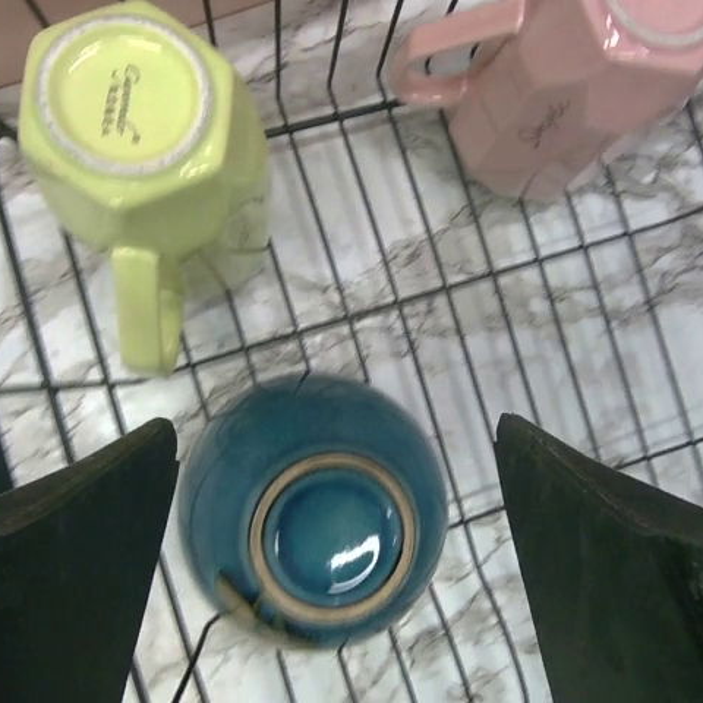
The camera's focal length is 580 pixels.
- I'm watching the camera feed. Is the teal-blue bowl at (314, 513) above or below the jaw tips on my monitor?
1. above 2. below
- 2
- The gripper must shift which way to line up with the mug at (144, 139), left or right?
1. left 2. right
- 1
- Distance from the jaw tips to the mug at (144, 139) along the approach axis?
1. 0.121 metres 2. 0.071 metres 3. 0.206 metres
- 2
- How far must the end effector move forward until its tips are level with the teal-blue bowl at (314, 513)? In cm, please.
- 0.8 centimetres
